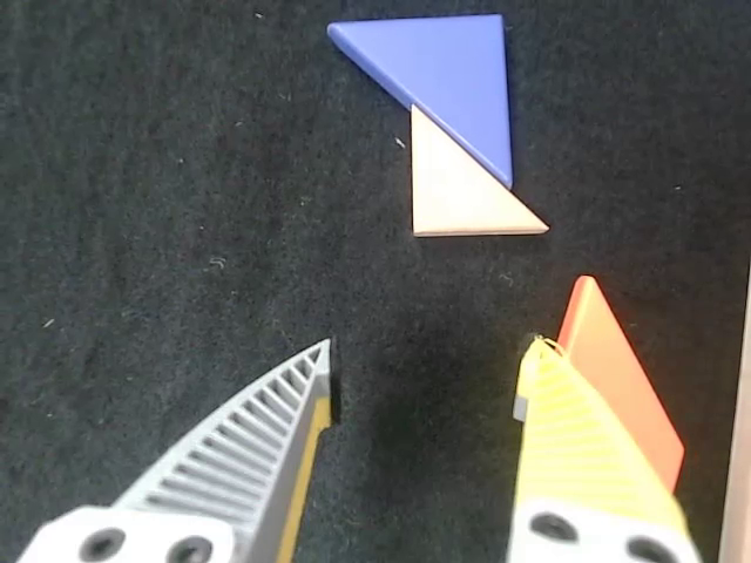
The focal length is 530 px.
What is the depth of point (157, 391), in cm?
14.9
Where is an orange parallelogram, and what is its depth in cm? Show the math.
Location: (616, 365)
Edge pixels: (570, 298), (673, 492)
Size in the image = √((673 - 570)² + (492 - 298)²) = 220 px
True size ≈ 5.3 cm
Depth = focal length × true size / size in the image = 530 × 5.3 / 220 = 12.8 cm
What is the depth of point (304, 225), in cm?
15.0
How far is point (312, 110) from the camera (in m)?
0.15
